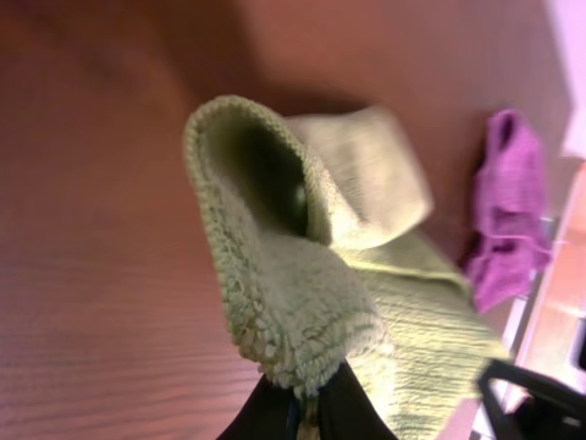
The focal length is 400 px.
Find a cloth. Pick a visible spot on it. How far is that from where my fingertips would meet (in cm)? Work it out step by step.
Where the fingertips would meet: pixel (302, 361), depth ≈ 9.5 cm
Cloth: pixel (513, 251), depth ≈ 56.0 cm
Ahead = object depth − fingertip depth = 56.0 − 9.5 = 46.5 cm
Right of the fingertips ≈ 29.5 cm
Down from the fingertips ≈ 0.9 cm
Straight-line distance = √(ahead² + right² + down²) = √(46.5² + 29.5² + 0.9²) = 55.1 cm
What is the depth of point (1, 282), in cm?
15.5
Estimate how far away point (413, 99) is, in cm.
35.0
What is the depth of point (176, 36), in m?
0.182
